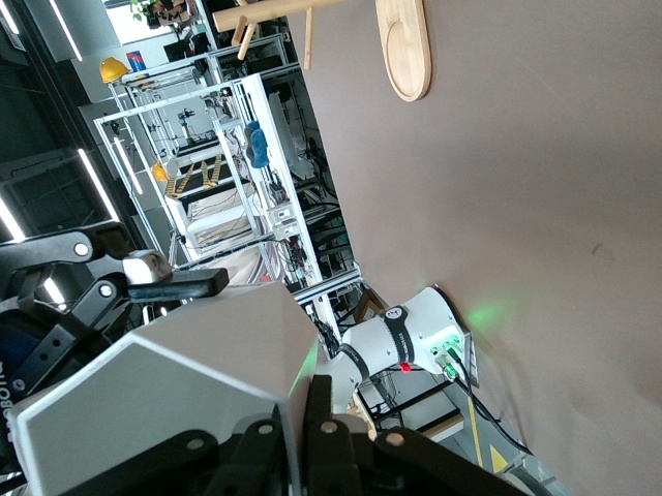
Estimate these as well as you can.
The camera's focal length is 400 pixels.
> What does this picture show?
A tilted view of a robotics workspace, with a pale faceted object by black gripper fingers, a white robot arm, a brownish flat surface and metal frames in the background.
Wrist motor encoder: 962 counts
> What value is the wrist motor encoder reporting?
The wrist motor encoder reads 962 counts.
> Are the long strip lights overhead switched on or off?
The strip lights are switched on.
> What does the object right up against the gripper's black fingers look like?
A pale, faceted, box-like object
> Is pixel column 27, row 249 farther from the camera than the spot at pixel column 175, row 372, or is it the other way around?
Pixel column 27, row 249
